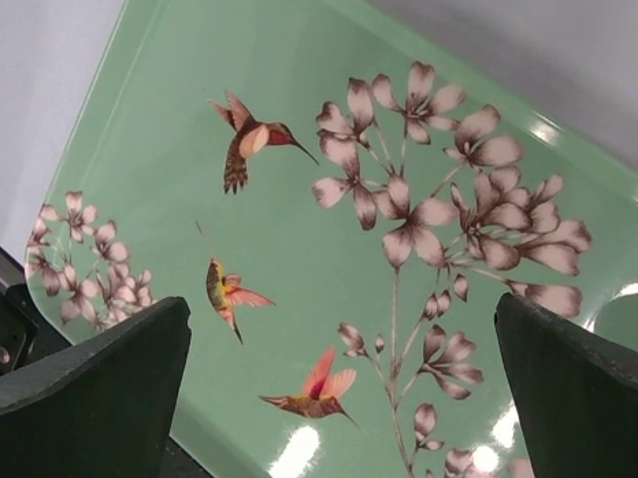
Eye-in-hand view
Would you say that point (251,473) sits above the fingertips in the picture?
no

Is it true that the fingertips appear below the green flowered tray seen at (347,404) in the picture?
no

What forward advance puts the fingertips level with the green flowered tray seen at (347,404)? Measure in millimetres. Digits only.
52

